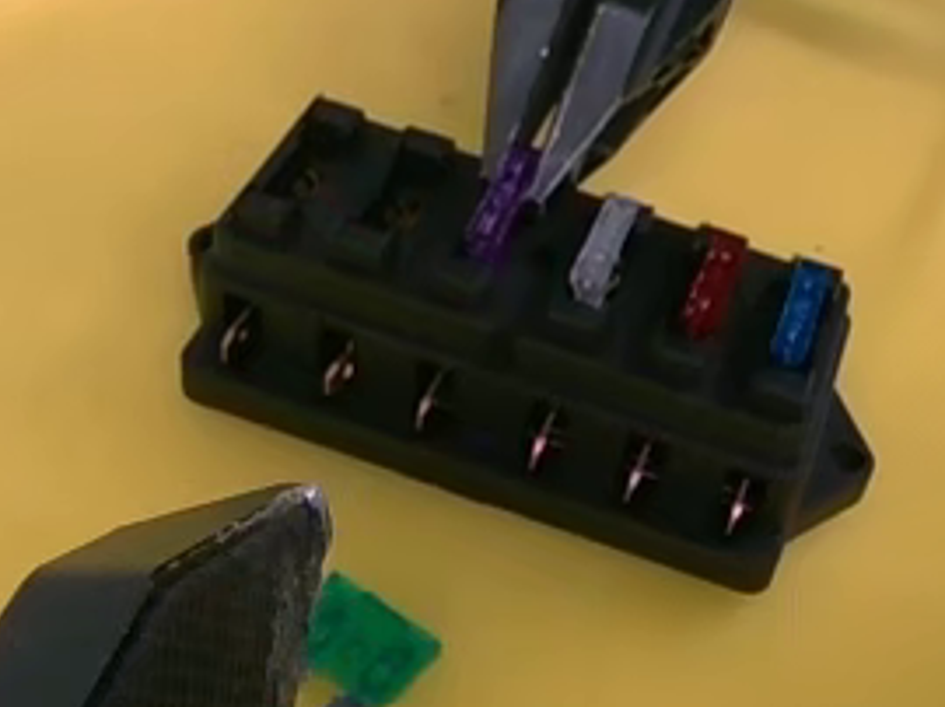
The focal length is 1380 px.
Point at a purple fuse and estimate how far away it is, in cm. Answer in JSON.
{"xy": [491, 229], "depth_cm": 19.2}
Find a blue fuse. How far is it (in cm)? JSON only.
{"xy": [810, 281], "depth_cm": 19.6}
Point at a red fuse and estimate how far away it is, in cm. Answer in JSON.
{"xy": [708, 299], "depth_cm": 19.2}
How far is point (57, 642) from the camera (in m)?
0.070
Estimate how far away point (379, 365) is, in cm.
19.6
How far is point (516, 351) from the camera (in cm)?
18.9
